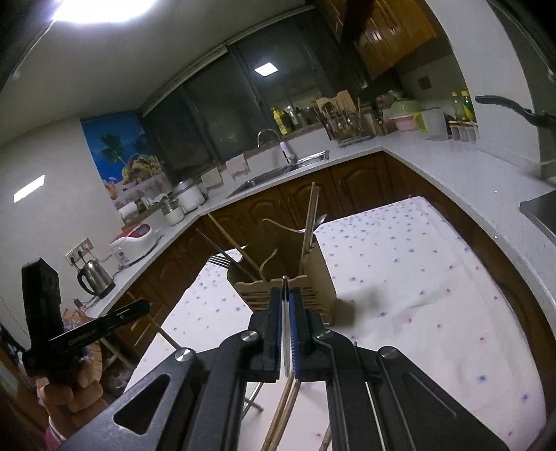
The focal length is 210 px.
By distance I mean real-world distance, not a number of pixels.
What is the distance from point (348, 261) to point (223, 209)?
1256 millimetres

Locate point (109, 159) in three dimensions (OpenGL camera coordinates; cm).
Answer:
(-168.6, 76.9, -146.0)

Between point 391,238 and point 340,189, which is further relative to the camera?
point 340,189

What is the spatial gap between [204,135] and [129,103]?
1.046 m

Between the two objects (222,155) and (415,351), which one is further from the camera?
(222,155)

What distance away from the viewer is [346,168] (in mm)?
1214

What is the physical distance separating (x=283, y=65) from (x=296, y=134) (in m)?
0.741

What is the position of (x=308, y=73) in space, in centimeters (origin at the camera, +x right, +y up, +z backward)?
(22.6, 147.4, -148.7)

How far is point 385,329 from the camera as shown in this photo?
0.272 m

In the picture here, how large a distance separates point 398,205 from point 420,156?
0.345 metres

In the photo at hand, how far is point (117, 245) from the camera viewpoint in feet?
3.572

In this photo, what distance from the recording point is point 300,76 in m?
1.514

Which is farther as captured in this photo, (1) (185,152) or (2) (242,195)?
(1) (185,152)

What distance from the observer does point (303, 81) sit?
1531 millimetres

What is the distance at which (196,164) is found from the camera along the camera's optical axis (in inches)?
84.39

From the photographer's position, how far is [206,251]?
5.308 feet

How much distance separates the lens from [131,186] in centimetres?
170.3
